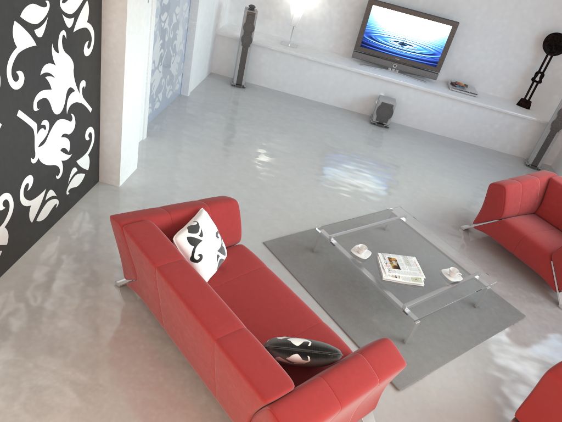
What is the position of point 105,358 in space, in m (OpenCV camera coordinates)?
(-1.09, 0.91, 3.02)

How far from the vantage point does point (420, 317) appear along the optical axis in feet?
11.6

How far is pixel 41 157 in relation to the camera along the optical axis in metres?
3.46

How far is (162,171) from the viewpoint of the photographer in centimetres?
495

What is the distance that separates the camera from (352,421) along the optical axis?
281 centimetres

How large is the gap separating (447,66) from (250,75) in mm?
3088

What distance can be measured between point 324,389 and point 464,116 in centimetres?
613

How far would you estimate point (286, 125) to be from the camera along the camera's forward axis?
6.59 meters

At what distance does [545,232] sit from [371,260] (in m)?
2.10

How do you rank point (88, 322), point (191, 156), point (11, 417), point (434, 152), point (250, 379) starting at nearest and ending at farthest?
point (250, 379) < point (11, 417) < point (88, 322) < point (191, 156) < point (434, 152)

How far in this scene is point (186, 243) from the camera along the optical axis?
3.05m

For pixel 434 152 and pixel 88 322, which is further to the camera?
pixel 434 152

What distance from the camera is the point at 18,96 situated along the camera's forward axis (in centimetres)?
301

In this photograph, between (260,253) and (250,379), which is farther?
(260,253)

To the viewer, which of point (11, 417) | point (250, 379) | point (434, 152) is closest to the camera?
point (250, 379)

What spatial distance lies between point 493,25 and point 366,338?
5734mm

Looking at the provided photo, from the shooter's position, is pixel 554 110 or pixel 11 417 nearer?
pixel 11 417

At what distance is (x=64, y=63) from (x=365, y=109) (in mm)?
5066

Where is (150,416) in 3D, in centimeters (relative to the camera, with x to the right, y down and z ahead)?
(-74, 117, 277)

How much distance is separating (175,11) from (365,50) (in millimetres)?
3143

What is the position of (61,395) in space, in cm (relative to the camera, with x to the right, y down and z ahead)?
(-125, 104, 276)

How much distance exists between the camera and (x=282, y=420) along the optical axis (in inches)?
83.6

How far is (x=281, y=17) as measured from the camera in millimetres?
7655
